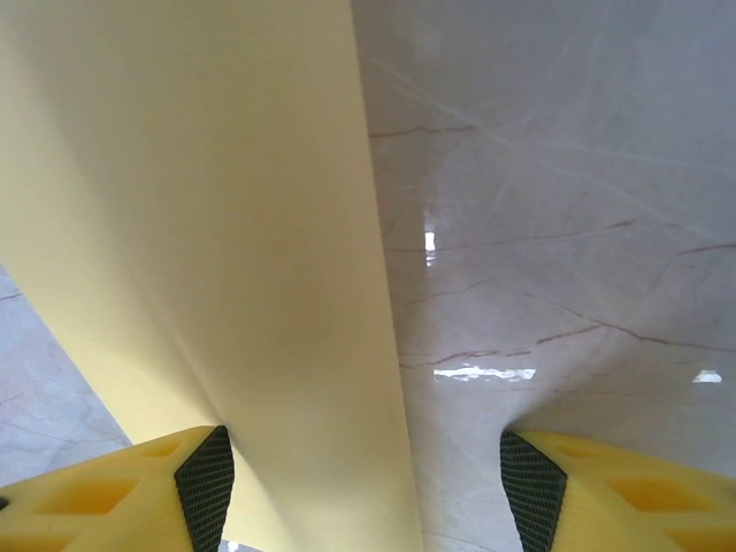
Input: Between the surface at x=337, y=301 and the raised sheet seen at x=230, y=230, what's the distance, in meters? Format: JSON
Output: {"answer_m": 0.02}
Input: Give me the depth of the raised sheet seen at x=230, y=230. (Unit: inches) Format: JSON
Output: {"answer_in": 3}
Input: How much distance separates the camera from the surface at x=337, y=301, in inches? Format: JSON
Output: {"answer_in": 3}
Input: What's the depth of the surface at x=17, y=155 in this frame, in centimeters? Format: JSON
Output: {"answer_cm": 8}
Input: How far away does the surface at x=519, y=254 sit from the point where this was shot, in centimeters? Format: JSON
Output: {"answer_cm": 6}
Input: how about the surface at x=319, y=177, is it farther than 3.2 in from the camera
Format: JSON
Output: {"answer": false}
